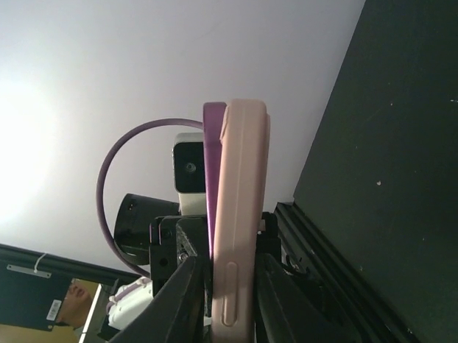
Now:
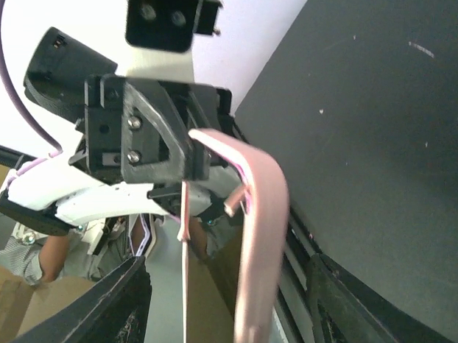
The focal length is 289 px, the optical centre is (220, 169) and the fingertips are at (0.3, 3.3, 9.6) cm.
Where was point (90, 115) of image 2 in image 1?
[152, 251]
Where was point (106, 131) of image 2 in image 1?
[165, 264]
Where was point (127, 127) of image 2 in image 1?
[178, 261]
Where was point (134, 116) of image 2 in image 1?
[183, 252]
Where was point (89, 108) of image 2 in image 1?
[152, 246]
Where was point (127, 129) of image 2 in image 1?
[178, 263]
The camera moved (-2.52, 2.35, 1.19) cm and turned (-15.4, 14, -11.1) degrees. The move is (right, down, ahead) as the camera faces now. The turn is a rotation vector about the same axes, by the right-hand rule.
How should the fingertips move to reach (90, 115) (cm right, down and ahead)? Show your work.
Same point in image 1: (152, 251)
Lens distortion: small
Corrected for the turn = (152, 251) rotated by (15.4, -14, 11.1) degrees = (67, 153)
Disparity in y = 153 - 115 = 38 px
Pixels from centre = 153 - 169 = -16 px
Depth = (focal length × move down - pixels from centre × move ahead) / disparity = (289 × 2.35 - (-16) × 1.19) / 38 = (679.15 - (-19.04)) / 38 = 698.19 / 38 = 18.4 cm
Right of the camera = (x - centre x) × depth / focal length = (90 - 220) × 18.4 / 289 = -8.3 cm
Down from the camera = (y - centre y) × depth / focal length = (115 - 169) × 18.4 / 289 = -3.4 cm
Offset = (right, down, depth) - fingertips = (-8.3, -3.4, 18.4) - (0.3, 3.3, 9.6) = (-8.6, -6.7, 8.8) cm
Would the fingertips close on that exact spot? no
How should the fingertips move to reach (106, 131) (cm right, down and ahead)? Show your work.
Same point in image 1: (165, 264)
Lens distortion: small
Corrected for the turn = (165, 264) rotated by (15.4, -14, 11.1) degrees = (80, 168)
Disparity in y = 168 - 131 = 37 px
Pixels from centre = 168 - 169 = -1 px
Depth = (focal length × move down - pixels from centre × move ahead) / disparity = (289 × 2.35 - (-1) × 1.19) / 37 = (679.15 - (-1.19)) / 37 = 680.34 / 37 = 18.4 cm
Right of the camera = (x - centre x) × depth / focal length = (106 - 220) × 18.4 / 289 = -7.3 cm
Down from the camera = (y - centre y) × depth / focal length = (131 - 169) × 18.4 / 289 = -2.4 cm
Offset = (right, down, depth) - fingertips = (-7.3, -2.4, 18.4) - (0.3, 3.3, 9.6) = (-7.6, -5.7, 8.8) cm
Would the fingertips close on that exact spot? no
